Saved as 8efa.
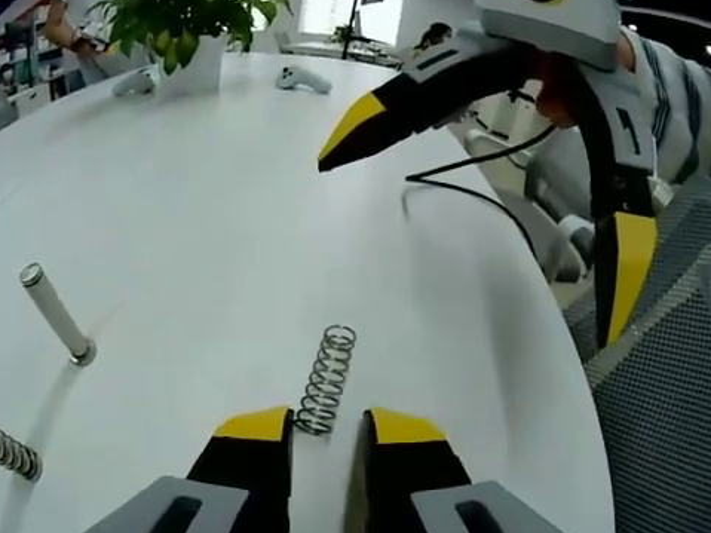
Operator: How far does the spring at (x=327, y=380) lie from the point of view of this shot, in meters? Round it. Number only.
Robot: 0.13
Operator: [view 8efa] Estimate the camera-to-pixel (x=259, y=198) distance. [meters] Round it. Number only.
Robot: 0.24
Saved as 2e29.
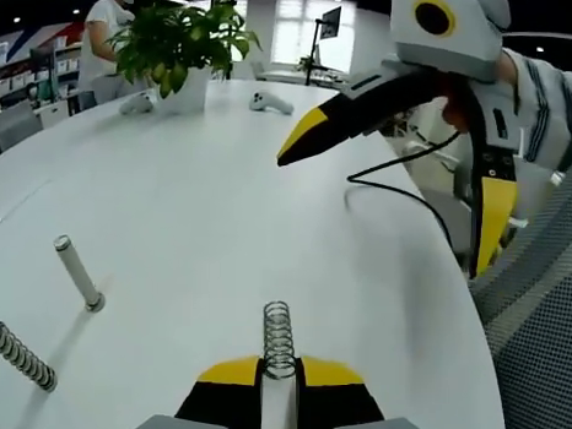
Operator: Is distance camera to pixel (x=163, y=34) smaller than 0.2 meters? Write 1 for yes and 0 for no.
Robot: 0
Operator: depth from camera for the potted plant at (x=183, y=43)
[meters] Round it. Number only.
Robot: 0.48
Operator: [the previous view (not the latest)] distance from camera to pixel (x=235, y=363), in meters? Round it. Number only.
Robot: 0.13
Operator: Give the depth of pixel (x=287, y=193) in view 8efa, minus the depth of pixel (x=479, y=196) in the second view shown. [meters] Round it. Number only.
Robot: 0.14
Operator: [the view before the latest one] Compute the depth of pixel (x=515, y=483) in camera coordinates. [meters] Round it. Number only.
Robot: 0.11
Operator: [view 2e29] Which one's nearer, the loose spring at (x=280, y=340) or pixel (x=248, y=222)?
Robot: loose spring at (x=280, y=340)
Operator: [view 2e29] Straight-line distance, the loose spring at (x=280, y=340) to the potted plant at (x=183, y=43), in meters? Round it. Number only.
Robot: 0.63
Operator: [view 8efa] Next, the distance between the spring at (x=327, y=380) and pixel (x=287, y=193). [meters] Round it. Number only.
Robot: 0.17
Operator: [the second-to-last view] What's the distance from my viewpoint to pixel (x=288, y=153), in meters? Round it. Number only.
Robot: 0.32
